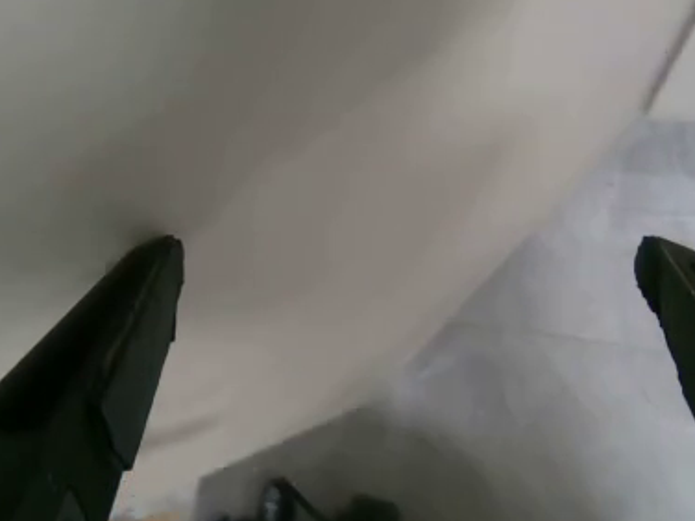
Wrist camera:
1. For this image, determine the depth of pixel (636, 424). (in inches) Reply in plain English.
In this image, the depth of pixel (636, 424) is roughly 27.1 inches.
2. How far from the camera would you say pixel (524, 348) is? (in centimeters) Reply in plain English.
The estimated depth of pixel (524, 348) from the camera is 72.6 centimeters.
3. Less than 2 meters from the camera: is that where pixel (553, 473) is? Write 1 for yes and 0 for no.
1
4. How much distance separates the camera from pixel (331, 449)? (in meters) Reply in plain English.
The z-distance from the camera to pixel (331, 449) is 0.785 meters.
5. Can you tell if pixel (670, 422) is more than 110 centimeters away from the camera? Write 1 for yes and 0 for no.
0
